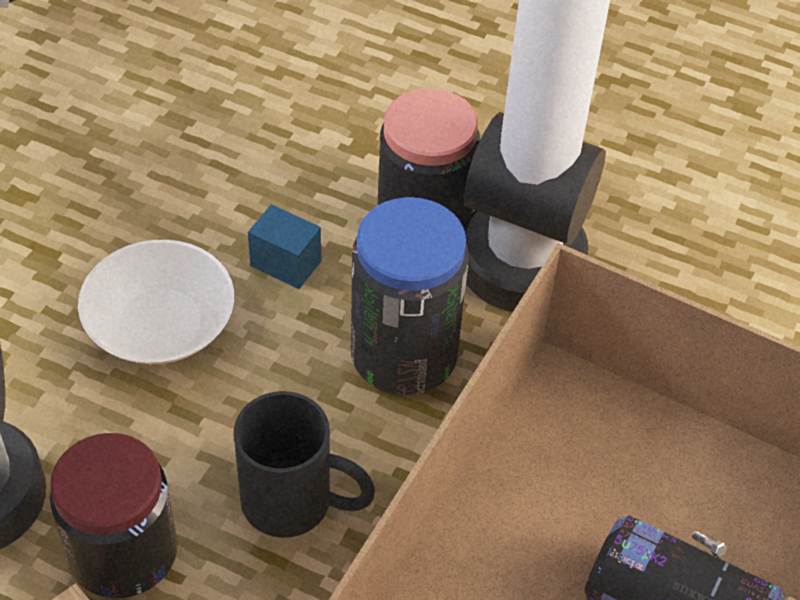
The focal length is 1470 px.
Input: How far are the bolt at 714,546 and pixel 373,577 from each other?
Output: 0.237 m
Input: distance camera pixel 613,410
Output: 1.148 m
Input: Camera distance of the jar at 113,515?
Output: 0.962 m
Input: Say which is more distant from the camera: the bolt at 714,546 or the bowl at 156,301.
Output: The bowl
Input: Distance of pixel 60,370 from the lens?
Output: 1.157 m
